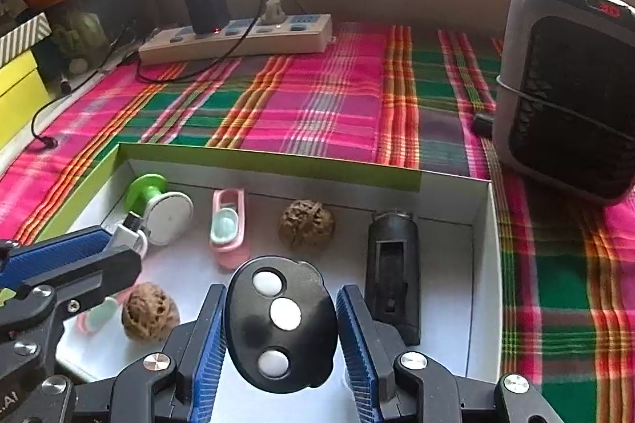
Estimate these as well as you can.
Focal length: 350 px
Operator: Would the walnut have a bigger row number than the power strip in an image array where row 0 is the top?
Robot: Yes
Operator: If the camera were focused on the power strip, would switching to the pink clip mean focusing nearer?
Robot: Yes
